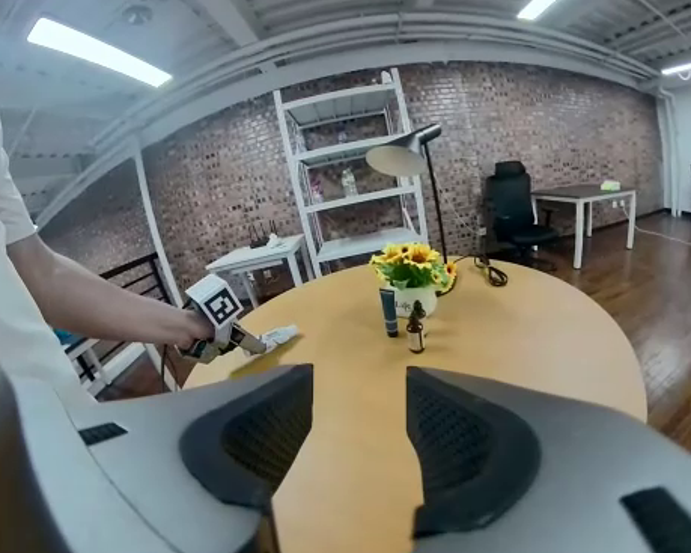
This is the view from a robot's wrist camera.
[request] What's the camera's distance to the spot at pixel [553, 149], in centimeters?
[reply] 196.7 cm.
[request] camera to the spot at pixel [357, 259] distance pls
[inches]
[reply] 103.0 in.
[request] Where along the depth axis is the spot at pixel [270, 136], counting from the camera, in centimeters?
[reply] 218.0 cm.
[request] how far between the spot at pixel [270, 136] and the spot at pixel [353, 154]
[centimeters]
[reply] 98.6 cm.
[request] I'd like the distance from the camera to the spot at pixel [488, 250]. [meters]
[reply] 2.465 m.
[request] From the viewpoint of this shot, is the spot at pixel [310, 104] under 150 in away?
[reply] Yes.
